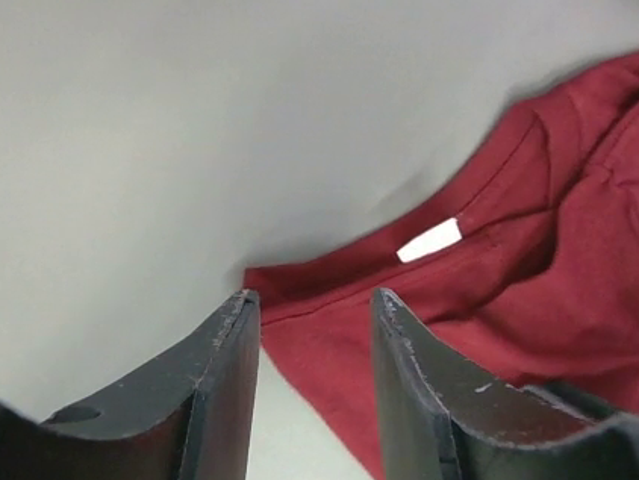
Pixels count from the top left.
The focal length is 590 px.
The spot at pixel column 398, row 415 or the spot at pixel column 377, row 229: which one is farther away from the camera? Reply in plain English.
The spot at pixel column 377, row 229.
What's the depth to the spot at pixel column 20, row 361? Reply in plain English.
Its depth is about 28.7 centimeters.
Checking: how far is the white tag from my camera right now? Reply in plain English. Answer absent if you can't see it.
Around 30.0 centimeters.
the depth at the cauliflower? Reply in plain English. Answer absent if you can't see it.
absent
